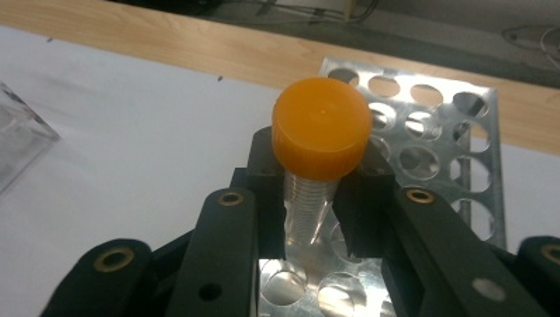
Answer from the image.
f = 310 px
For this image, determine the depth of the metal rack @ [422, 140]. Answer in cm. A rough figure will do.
15 centimetres or so.
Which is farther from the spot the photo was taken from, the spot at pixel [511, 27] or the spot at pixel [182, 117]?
The spot at pixel [511, 27] is the farther one.
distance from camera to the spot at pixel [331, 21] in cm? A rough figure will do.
Depth: 145 centimetres.
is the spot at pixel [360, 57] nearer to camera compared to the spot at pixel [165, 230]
no
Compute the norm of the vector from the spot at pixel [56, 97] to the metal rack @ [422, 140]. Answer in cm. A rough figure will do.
~31 centimetres
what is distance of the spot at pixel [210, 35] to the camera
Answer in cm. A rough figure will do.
35 centimetres.
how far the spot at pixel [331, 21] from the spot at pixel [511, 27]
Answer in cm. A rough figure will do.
Around 84 centimetres, point to point.
